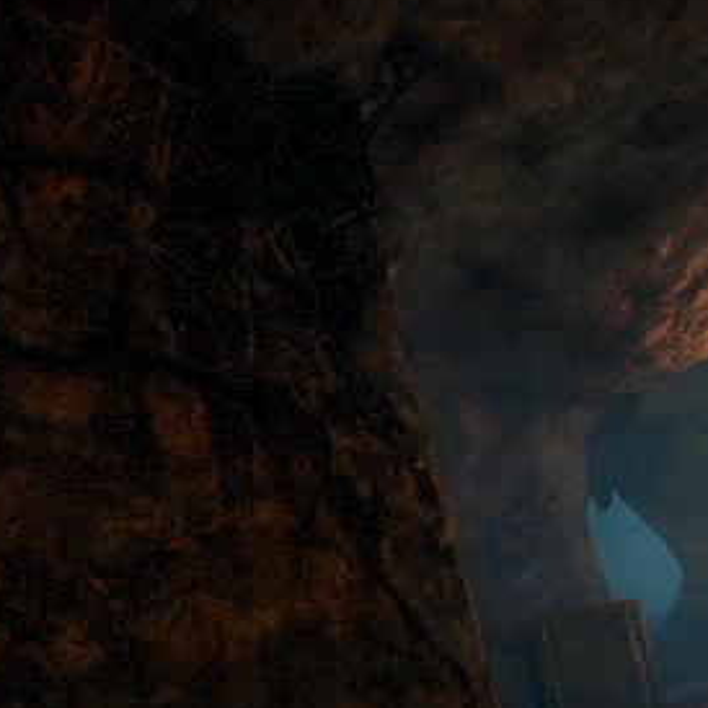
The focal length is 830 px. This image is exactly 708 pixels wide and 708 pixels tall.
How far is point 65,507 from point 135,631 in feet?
1.45

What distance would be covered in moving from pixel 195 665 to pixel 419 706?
2.54ft

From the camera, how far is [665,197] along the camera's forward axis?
7.09 meters

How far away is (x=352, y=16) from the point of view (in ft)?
10.9

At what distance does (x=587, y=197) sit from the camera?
6.85 metres

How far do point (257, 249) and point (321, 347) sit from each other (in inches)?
17.7

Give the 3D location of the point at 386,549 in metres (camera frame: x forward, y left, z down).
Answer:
(2.91, -0.11, 0.72)

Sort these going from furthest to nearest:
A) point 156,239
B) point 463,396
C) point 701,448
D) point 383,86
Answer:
1. point 701,448
2. point 463,396
3. point 383,86
4. point 156,239

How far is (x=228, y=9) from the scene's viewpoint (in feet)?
9.75

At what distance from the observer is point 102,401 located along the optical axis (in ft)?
8.57

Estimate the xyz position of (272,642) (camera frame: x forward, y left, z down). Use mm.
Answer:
(2603, 271, 951)

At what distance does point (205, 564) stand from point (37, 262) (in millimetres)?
1082

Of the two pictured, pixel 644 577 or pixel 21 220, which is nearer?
pixel 21 220

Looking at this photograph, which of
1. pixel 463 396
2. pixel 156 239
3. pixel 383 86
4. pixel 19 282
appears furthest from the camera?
pixel 463 396

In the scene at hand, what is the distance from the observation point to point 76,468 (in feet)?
8.34

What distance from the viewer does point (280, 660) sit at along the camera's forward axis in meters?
2.58

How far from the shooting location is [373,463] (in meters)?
3.09

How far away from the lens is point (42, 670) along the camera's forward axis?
2.36 metres

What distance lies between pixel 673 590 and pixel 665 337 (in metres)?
18.9

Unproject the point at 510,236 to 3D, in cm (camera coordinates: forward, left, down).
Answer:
(728, -134, -95)

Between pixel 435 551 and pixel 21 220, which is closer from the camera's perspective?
pixel 21 220

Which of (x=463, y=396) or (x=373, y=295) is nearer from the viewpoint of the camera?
(x=373, y=295)

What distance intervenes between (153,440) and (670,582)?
86.3ft
